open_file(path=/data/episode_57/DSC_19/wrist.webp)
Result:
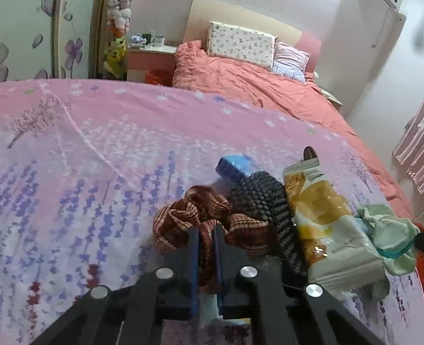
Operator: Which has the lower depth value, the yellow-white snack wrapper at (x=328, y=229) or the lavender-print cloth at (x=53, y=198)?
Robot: The yellow-white snack wrapper is nearer the lens.
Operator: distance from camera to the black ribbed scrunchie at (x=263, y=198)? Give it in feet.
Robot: Looks like 0.5 feet.
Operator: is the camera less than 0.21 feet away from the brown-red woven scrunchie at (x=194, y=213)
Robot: No
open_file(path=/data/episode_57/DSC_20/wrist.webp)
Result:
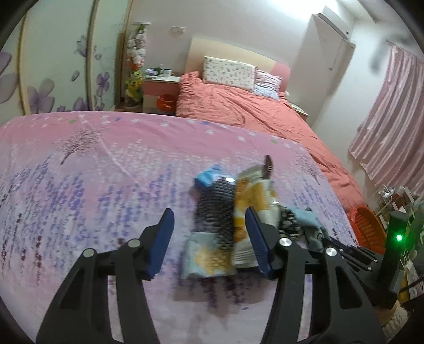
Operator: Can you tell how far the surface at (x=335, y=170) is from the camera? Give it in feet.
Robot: About 3.4 feet from the camera.
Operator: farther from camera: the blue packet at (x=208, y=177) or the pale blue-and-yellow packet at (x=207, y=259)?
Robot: The blue packet, I'd say.
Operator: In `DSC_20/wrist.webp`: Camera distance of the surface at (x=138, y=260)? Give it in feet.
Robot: I'd estimate 0.2 feet.
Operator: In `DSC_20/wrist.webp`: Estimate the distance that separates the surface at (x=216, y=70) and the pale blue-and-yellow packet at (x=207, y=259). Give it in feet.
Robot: Just about 6.7 feet.
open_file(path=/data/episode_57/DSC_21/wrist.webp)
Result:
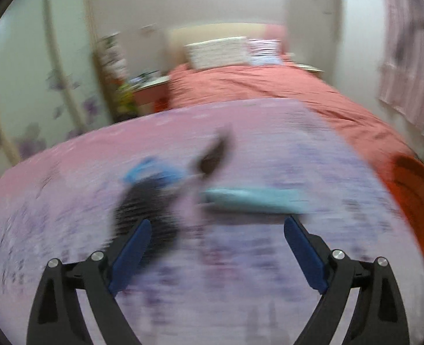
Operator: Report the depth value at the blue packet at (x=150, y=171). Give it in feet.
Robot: Roughly 0.7 feet from the viewpoint.
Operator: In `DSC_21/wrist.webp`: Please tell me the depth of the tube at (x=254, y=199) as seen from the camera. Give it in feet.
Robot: It's 0.6 feet away.
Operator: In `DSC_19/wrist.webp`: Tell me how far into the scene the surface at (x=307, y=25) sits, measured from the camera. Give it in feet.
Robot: 5.9 feet from the camera.
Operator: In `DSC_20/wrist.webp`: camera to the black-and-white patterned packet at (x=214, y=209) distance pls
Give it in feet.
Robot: Maybe 0.7 feet.
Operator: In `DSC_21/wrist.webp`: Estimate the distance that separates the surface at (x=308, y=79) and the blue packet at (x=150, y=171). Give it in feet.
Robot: Around 5.7 feet, point to point.
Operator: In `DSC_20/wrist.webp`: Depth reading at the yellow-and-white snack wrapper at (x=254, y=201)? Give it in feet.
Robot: Roughly 0.6 feet from the viewpoint.
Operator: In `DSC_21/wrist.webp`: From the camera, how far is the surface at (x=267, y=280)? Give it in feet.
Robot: Approximately 0.4 feet.
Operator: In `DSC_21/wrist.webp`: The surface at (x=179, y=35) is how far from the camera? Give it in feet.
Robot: 5.1 feet, roughly.
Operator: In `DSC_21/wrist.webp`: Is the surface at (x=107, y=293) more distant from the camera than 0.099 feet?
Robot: Yes
